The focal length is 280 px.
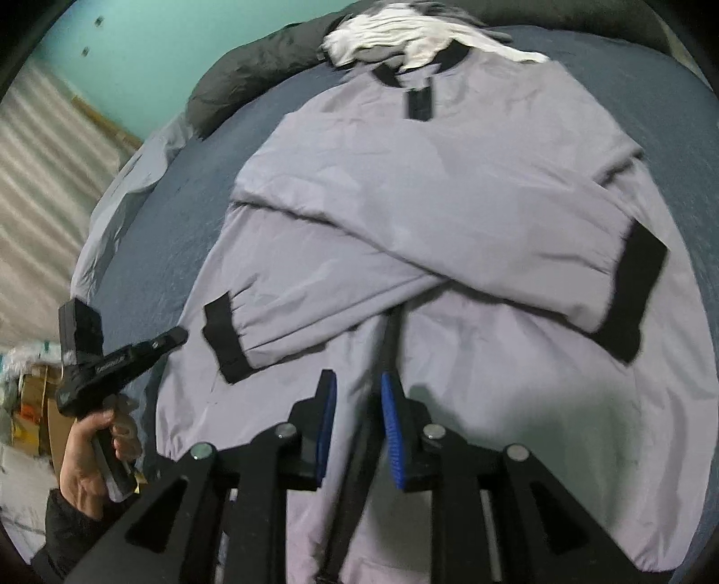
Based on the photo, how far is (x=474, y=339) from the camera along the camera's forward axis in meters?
0.15

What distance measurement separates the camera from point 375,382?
6.30 inches

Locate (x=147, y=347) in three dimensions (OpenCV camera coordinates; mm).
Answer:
(-212, 39, 217)

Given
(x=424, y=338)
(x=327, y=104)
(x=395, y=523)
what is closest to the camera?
(x=395, y=523)

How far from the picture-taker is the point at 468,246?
0.510 ft

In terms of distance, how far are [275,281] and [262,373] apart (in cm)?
8.1

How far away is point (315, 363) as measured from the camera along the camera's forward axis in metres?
0.19

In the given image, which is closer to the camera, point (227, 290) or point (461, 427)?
point (461, 427)

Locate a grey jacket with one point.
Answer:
[450, 189]

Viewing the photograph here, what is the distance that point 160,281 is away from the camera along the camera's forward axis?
397 mm

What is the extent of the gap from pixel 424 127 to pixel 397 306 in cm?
18.9

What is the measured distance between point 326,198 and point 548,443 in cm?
23.5

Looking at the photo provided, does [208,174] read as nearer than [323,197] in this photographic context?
No

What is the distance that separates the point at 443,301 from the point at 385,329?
0.133 feet

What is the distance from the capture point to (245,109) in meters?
0.68

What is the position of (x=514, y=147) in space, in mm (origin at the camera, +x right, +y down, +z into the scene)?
(135, -139, 182)

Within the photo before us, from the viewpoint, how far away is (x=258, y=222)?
298 mm

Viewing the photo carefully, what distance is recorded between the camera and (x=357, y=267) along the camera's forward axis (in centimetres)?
19.2
